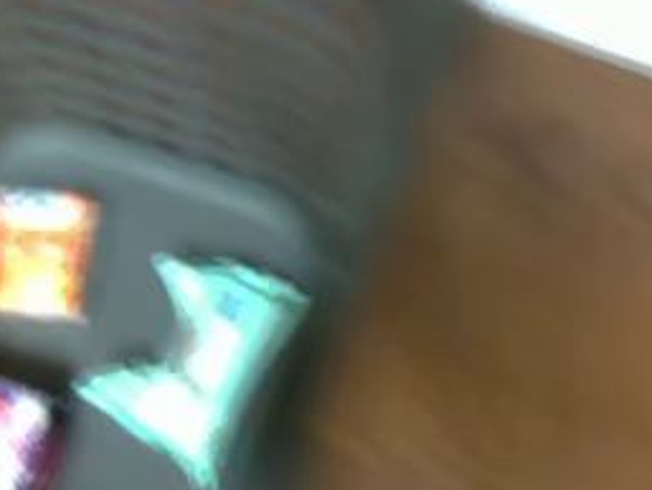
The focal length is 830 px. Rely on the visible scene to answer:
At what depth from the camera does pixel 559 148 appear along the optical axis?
0.589m

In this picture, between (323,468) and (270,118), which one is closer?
(270,118)

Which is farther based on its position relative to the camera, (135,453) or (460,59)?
(460,59)

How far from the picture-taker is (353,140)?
406 millimetres

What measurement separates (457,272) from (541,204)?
0.080 m

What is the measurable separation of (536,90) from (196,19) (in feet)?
0.968

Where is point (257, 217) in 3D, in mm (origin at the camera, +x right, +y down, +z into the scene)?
(-43, -17, 527)

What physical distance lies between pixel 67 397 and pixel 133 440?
0.047 m

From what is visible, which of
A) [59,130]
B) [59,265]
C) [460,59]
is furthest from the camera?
[460,59]

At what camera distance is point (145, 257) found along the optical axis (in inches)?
20.21

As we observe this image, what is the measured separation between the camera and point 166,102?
1.569 feet

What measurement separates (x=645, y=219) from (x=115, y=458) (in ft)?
1.256

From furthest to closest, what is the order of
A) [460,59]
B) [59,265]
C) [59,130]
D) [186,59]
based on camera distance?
[460,59] → [59,130] → [59,265] → [186,59]

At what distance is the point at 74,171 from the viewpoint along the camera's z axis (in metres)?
0.536

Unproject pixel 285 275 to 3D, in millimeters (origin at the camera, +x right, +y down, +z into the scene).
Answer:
(-25, 20, 514)

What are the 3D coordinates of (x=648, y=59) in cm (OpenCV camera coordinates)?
(24.1, -13.8, 61.7)

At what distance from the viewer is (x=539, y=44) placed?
0.625 metres

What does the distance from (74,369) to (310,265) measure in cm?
15.3

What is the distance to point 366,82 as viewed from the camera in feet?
1.187

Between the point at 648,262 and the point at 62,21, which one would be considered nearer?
the point at 62,21

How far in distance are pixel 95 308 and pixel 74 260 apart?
33 mm

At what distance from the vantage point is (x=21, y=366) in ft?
1.580

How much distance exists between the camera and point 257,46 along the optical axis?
1.342 ft
